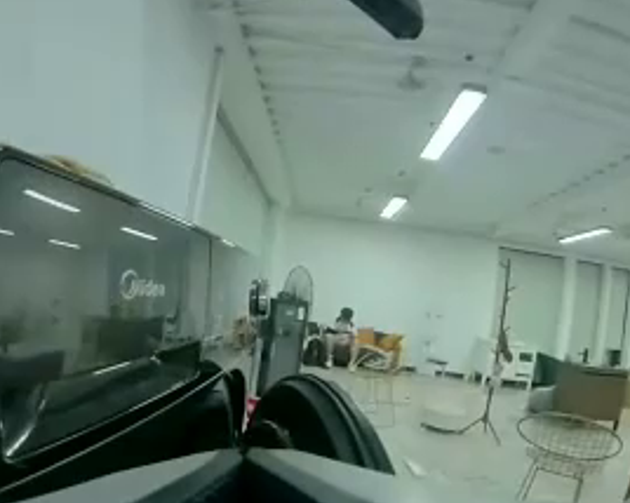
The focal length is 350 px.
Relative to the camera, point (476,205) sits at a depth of 5293 mm.
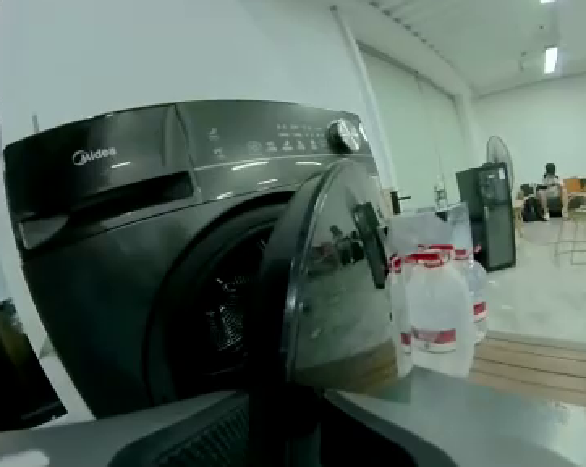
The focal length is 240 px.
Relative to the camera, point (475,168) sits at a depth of 2014 mm.
